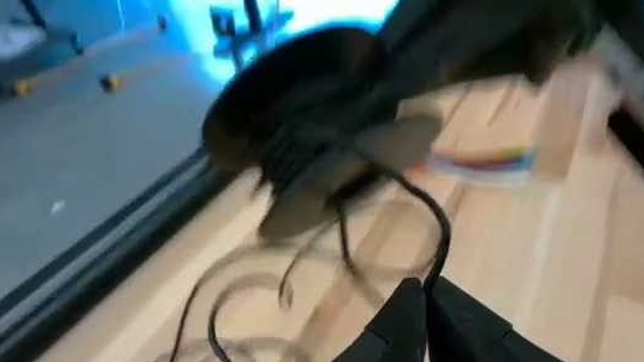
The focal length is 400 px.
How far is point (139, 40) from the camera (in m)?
2.769
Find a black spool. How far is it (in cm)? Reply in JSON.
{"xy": [301, 117], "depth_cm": 12.0}
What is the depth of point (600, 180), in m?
0.354
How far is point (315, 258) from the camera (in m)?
0.303
